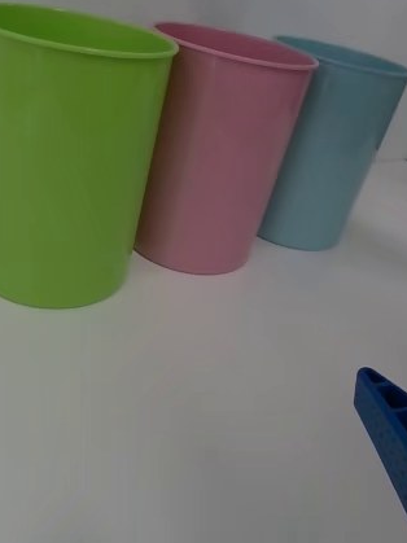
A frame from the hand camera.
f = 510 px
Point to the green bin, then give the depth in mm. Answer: <57, 165>, 348 mm
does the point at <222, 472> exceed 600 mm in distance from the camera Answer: No
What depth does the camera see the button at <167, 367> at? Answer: Not in view
